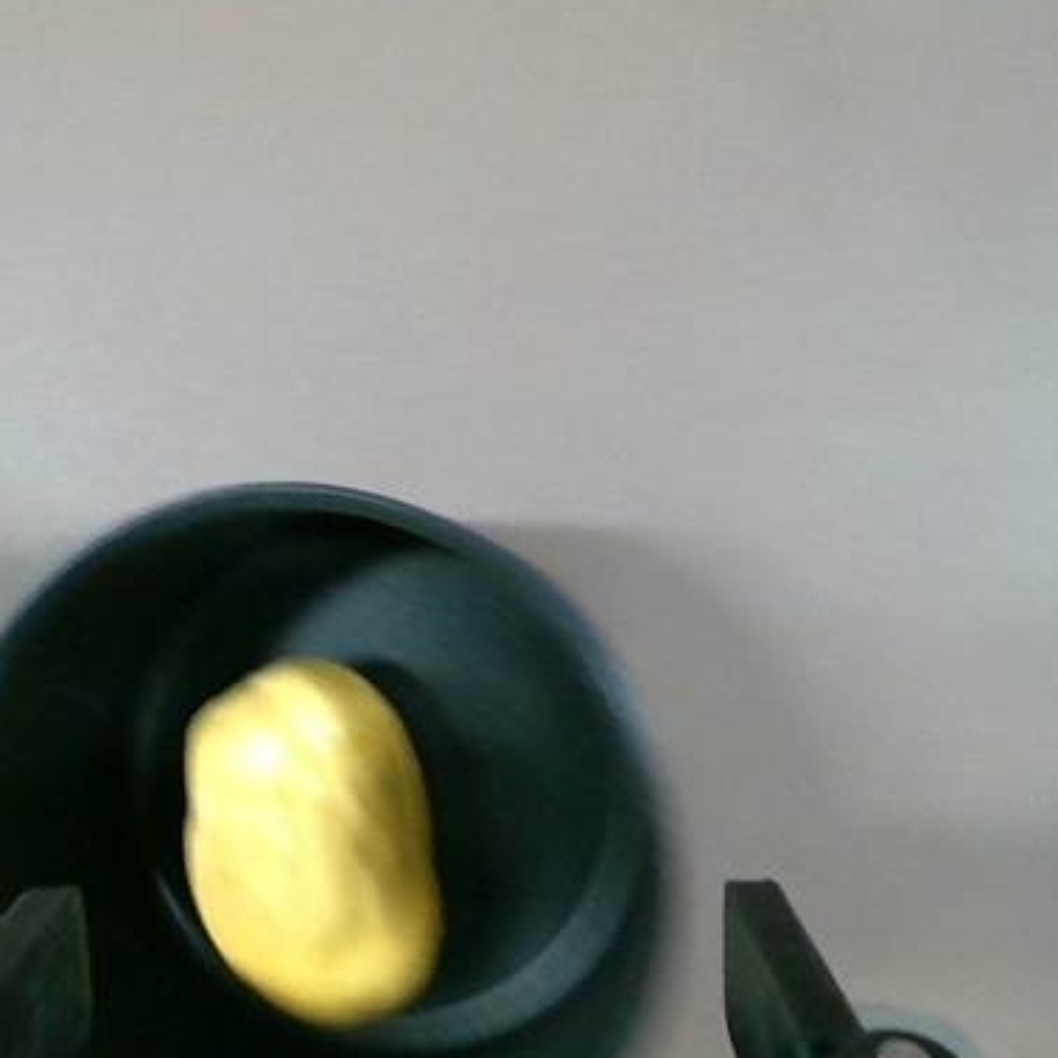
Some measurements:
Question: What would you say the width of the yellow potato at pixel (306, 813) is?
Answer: ~2.5 inches

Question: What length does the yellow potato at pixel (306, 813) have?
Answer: ~3.7 inches

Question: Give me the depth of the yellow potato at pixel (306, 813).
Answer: ~10.6 inches

